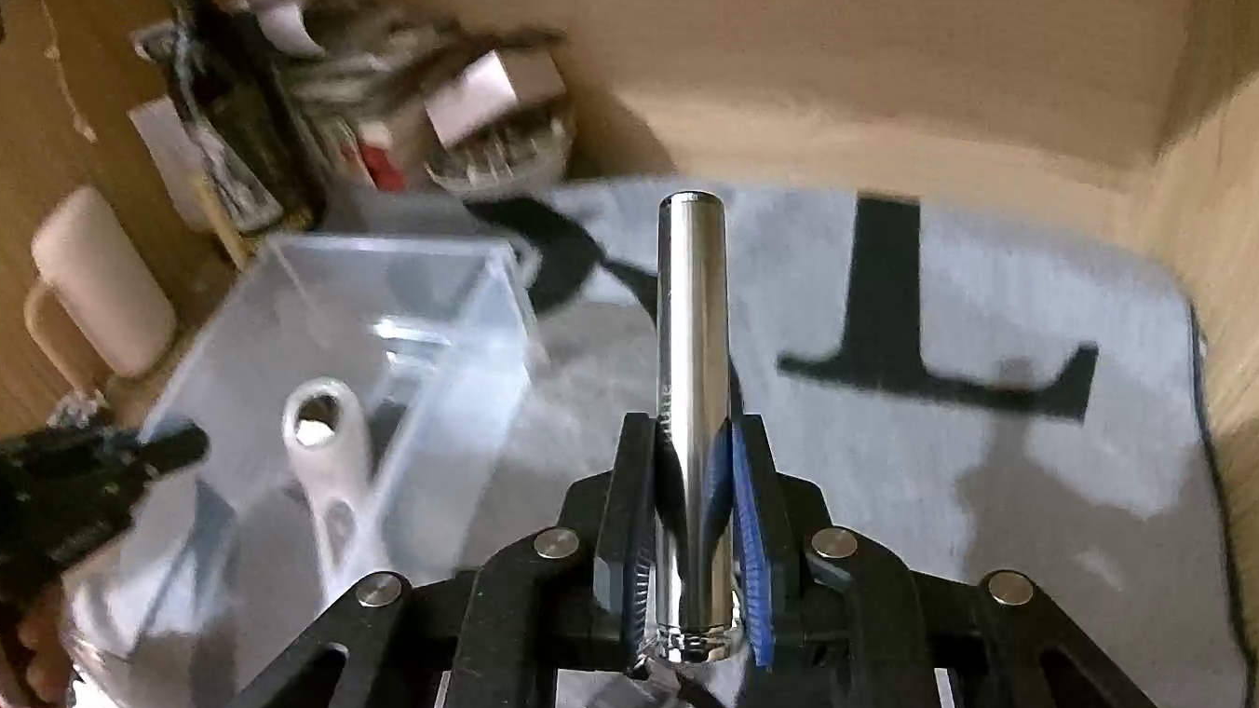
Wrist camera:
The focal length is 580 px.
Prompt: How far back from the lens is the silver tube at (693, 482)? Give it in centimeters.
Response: 10.7 centimeters

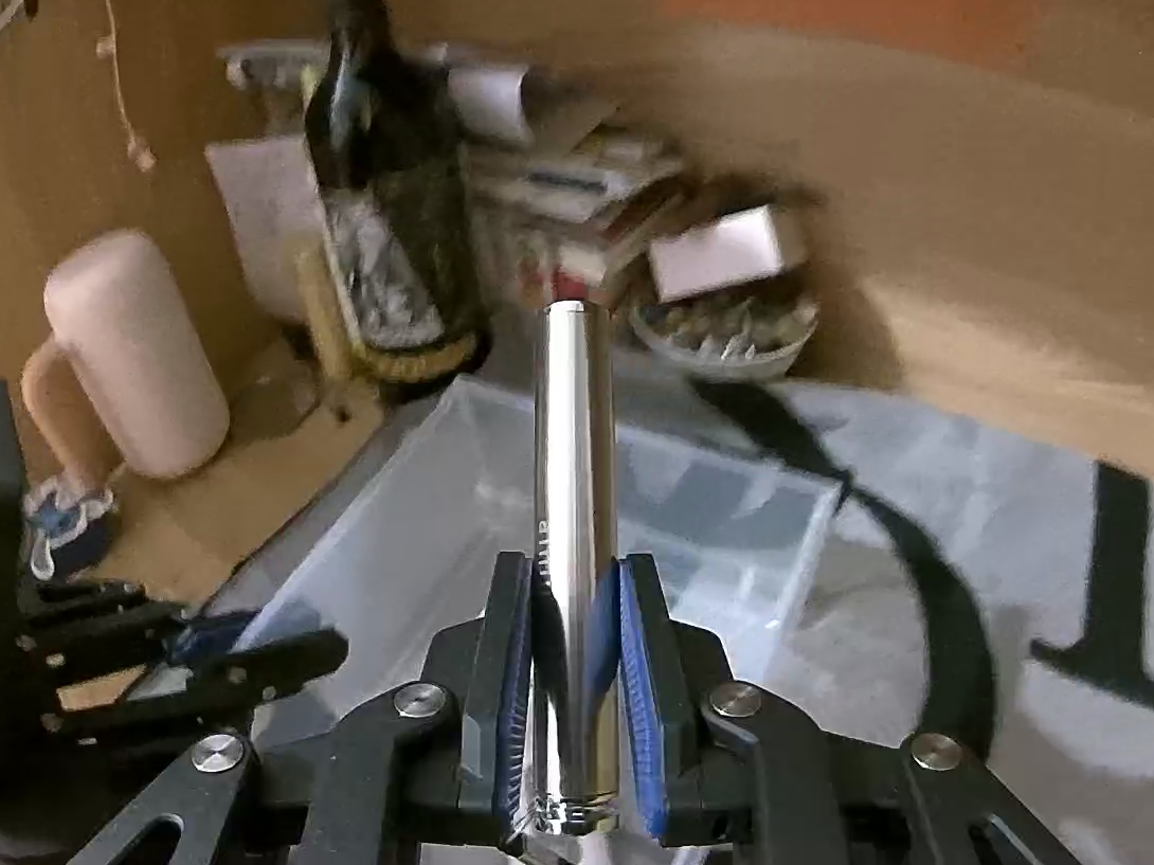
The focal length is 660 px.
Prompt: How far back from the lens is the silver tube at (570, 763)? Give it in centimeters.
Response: 10.2 centimeters

